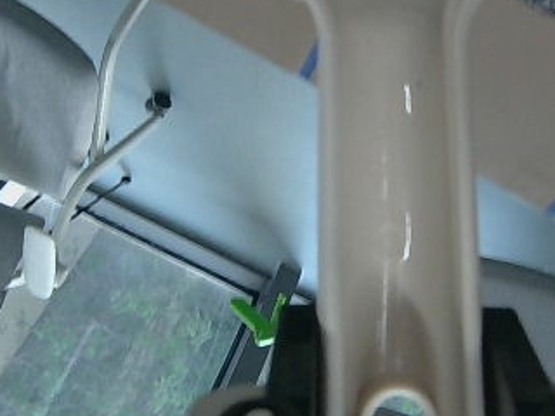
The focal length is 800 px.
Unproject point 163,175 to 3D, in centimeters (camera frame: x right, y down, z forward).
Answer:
(-30.9, -8.9, 222.1)

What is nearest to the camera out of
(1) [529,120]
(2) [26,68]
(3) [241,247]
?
(1) [529,120]

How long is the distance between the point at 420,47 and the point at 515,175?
0.529 m

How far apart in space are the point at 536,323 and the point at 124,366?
1498 millimetres

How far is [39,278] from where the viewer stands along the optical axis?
1740 mm

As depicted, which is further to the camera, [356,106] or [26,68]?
[26,68]

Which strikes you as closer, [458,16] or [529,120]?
[458,16]

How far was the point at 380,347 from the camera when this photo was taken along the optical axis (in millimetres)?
143

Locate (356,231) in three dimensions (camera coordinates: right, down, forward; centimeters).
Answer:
(1.5, 0.4, 14.8)

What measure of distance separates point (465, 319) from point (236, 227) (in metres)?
2.140

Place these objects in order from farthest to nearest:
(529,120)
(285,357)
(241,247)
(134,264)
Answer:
(134,264) → (241,247) → (529,120) → (285,357)

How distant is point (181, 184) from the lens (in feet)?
7.282

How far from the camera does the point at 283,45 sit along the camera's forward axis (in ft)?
2.139

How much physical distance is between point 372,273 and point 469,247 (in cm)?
1.8

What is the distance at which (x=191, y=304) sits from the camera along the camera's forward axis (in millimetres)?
2758

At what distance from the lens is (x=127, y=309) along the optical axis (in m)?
2.634

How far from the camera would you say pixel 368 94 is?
152mm

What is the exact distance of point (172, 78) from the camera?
6.402 ft

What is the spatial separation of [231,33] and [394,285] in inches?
21.51

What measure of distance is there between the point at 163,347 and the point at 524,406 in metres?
2.618

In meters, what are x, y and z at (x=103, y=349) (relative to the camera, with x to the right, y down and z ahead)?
(-0.535, 0.434, 2.560)

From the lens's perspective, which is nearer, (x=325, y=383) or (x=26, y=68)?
(x=325, y=383)

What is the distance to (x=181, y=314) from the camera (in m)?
2.730
